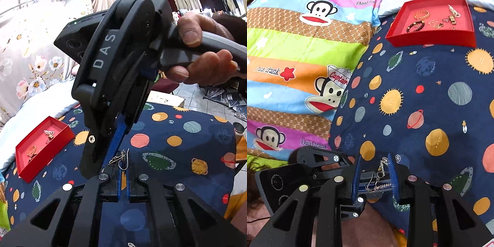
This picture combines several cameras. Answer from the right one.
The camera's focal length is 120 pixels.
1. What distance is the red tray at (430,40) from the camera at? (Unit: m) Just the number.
0.203
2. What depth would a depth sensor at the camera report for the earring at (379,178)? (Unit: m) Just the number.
0.112
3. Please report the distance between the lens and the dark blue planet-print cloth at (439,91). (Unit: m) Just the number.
0.195
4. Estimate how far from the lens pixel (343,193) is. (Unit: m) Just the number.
0.064
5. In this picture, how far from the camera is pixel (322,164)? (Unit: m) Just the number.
0.131
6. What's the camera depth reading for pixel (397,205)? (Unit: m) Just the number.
0.205
